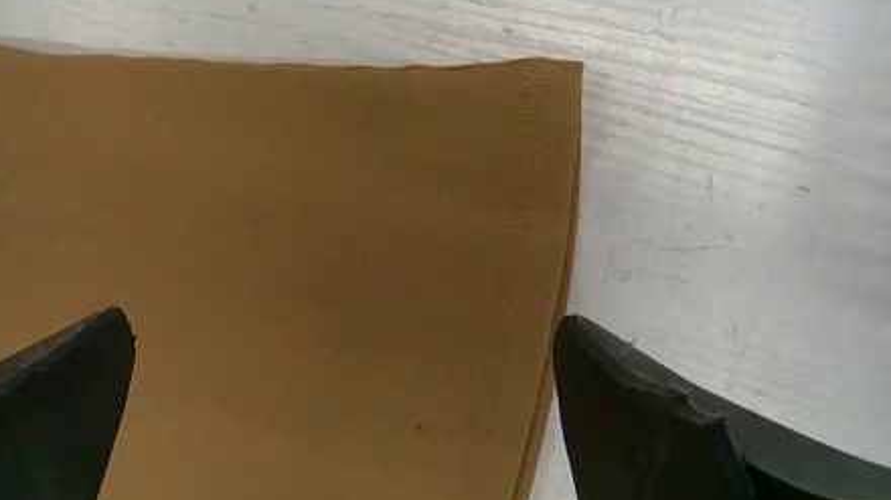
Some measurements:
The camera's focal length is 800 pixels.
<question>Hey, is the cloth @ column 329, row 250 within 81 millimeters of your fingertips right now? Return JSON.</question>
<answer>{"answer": false}</answer>
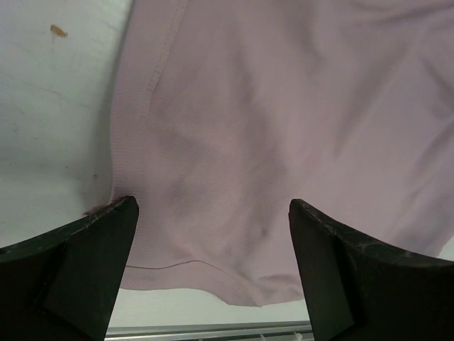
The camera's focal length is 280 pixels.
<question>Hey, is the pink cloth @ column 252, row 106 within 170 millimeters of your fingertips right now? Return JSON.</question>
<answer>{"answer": true}</answer>
